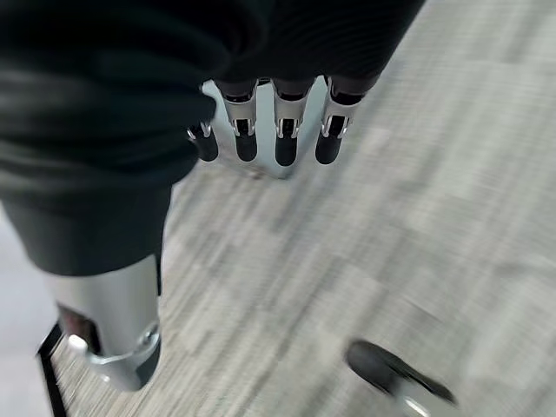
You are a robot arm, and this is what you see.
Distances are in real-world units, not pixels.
### Can you estimate how far the point at column 215, row 223 is from the point at column 320, row 320?
51 cm

### Along the viewing direction, how far away is the point at column 215, row 223?
100 cm

### closer one? the point at column 517, row 242 / the point at column 417, row 130
the point at column 517, row 242

### How far back from the lens is the point at column 320, row 320?
66 cm

### Depth check: is the point at column 519, row 395 in front of the point at column 31, row 349 from the camera's point of view? (yes/no)
yes

### How far is the point at column 517, row 242 away from the point at column 535, row 99?
30 cm

### From where this photo was taken, how far away is the point at column 535, row 99?
55 cm

